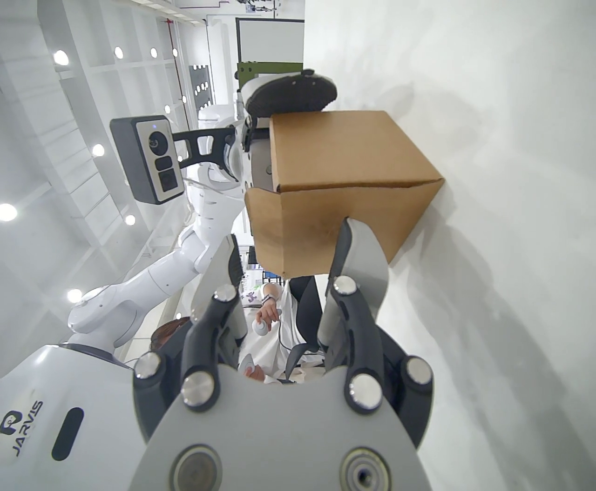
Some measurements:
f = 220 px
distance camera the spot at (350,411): Roughly 5.2 centimeters.
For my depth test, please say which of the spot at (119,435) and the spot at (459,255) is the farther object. The spot at (119,435), it's more distant.
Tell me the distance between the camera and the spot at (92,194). It's 396.3 centimeters away.
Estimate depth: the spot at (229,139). 23.1 centimeters or so.
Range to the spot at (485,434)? Depth: 7.7 centimeters.
